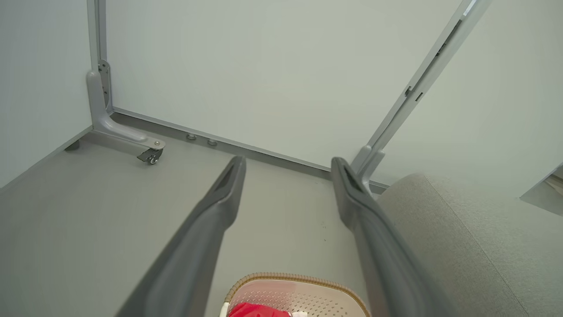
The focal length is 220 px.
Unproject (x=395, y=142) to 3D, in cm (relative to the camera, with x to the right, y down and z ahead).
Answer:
(46.1, -3.4, 86.9)

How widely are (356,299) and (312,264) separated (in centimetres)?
21.3

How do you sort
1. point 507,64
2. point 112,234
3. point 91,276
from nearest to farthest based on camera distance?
point 91,276, point 112,234, point 507,64

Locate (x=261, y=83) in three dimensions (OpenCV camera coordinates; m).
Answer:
(-0.065, -0.225, 0.715)

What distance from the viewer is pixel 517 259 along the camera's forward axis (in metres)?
0.397

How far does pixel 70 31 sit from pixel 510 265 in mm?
1048

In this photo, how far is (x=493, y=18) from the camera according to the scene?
24.42 inches

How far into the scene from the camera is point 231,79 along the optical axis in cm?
70.5

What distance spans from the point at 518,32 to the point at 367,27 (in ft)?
1.665

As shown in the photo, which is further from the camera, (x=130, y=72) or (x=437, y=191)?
(x=130, y=72)

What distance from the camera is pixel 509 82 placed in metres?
0.733

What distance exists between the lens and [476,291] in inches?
15.22

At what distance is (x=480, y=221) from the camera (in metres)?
0.474

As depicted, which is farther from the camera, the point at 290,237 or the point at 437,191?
the point at 290,237

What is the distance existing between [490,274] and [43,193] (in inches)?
40.33

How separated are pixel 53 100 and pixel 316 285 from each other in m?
0.725

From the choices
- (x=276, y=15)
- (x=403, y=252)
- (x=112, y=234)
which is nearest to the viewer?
(x=403, y=252)

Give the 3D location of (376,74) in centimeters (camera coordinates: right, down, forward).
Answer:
(31.7, -25.6, 71.3)

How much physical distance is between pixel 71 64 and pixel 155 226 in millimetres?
447

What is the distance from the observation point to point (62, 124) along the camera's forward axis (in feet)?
1.717

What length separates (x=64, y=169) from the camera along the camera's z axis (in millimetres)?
589

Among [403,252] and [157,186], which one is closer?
[403,252]

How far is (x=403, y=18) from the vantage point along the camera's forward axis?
621 millimetres
